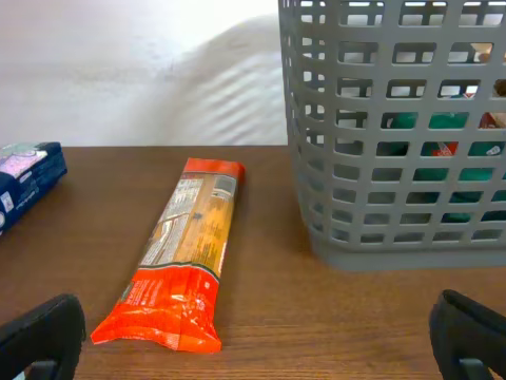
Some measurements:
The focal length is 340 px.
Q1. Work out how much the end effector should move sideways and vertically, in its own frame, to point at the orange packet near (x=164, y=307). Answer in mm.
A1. left: 77 millimetres and down: 125 millimetres

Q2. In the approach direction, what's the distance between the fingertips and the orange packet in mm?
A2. 127 millimetres

